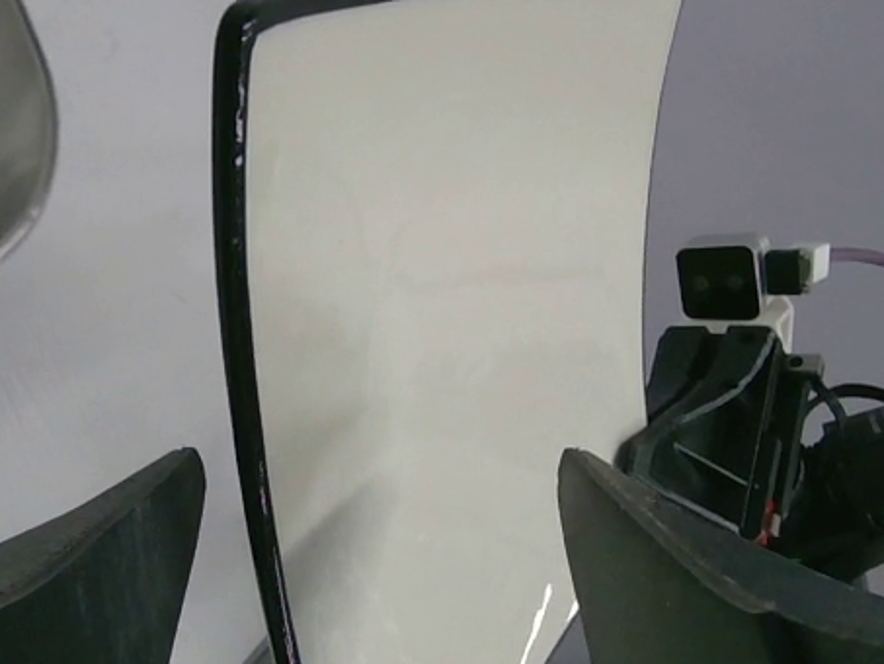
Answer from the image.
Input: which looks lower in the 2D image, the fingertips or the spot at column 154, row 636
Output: the spot at column 154, row 636
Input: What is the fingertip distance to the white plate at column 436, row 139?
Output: 6.7 cm
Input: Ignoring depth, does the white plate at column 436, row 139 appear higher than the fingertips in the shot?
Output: yes
